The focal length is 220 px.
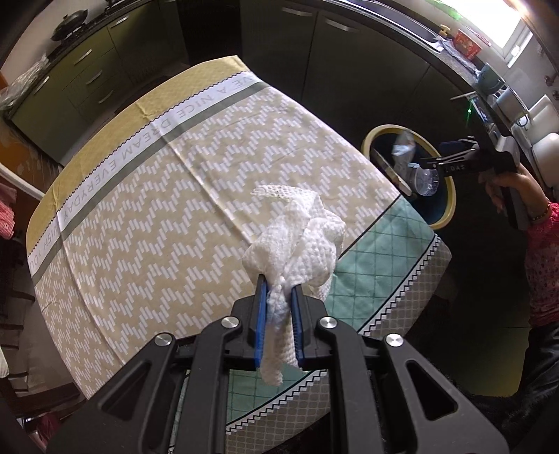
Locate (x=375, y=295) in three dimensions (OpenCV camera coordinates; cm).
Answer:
(11.8, 8.0, 23.2)

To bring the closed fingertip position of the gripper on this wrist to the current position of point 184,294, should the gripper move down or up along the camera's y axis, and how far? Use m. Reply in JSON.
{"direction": "down", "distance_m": 0.039}

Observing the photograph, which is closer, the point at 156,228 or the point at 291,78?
the point at 156,228

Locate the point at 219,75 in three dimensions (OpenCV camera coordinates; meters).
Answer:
(-0.110, -0.290, 0.317)

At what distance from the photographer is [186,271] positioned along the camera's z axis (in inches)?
8.97

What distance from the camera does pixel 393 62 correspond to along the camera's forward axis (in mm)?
438

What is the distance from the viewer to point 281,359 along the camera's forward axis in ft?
0.40

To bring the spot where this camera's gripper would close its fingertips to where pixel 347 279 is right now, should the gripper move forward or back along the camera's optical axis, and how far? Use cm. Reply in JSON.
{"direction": "forward", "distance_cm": 10.5}

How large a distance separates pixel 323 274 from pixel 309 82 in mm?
913

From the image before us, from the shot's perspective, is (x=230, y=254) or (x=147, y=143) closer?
(x=230, y=254)

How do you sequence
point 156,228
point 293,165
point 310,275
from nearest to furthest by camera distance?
point 310,275 → point 156,228 → point 293,165

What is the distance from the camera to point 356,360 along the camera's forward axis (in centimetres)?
5.3

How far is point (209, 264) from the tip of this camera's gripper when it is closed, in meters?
0.13

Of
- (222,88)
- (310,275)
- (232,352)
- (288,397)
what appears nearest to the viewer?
(232,352)

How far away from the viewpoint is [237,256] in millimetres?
236

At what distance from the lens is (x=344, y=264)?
0.785 ft

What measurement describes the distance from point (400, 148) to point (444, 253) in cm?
22.3

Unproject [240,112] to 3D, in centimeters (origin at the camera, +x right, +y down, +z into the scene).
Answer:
(-5.7, -17.8, 29.1)

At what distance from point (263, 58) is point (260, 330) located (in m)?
1.11

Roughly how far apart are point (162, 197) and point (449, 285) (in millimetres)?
1376

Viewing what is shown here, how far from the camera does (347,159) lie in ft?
0.91

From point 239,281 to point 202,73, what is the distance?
385 mm

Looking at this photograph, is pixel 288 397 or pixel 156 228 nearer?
pixel 288 397

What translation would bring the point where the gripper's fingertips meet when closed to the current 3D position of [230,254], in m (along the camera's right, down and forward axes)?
(-0.053, -0.007, 0.106)

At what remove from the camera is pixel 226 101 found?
298 millimetres

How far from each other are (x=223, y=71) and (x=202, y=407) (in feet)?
1.50

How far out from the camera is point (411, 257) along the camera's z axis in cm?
24.7
